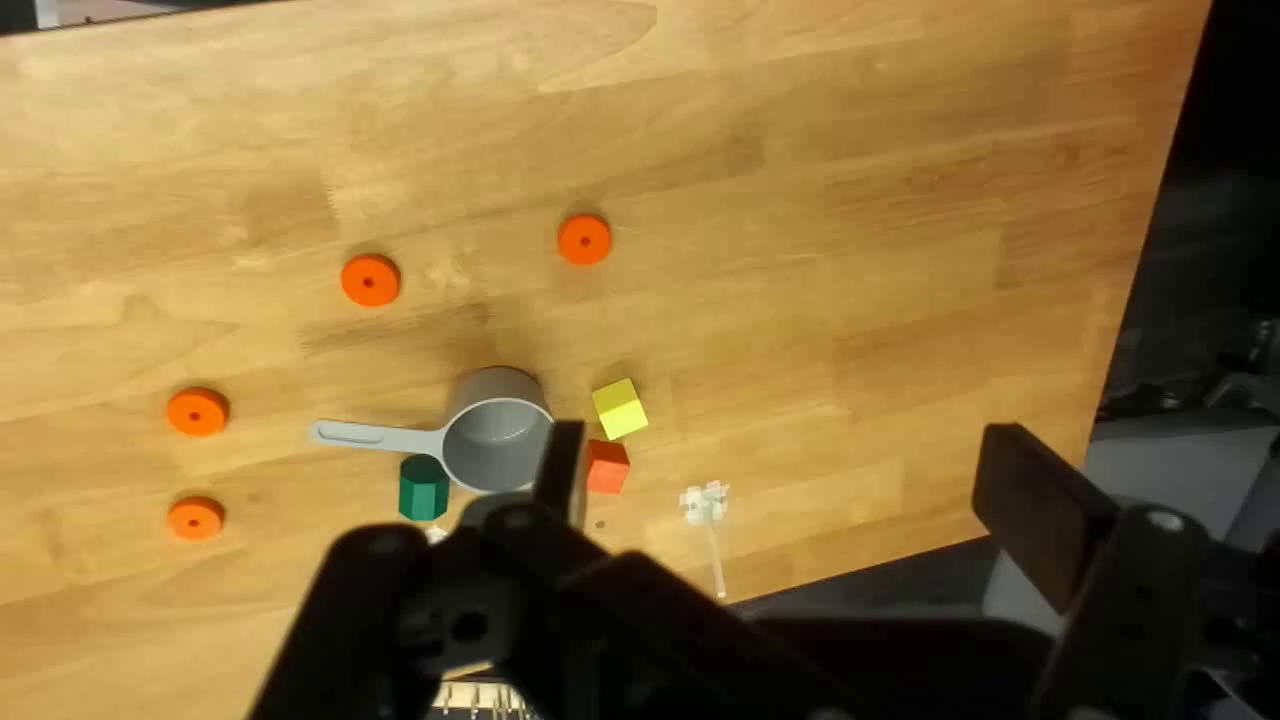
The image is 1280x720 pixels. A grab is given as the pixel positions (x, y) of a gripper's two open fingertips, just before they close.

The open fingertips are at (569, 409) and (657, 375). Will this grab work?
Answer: Yes

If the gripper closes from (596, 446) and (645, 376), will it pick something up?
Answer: No

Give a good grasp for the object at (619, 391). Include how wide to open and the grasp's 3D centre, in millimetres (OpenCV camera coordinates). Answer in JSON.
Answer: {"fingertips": [[586, 415], [647, 389]], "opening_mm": 54, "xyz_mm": [-21, 31, 595]}

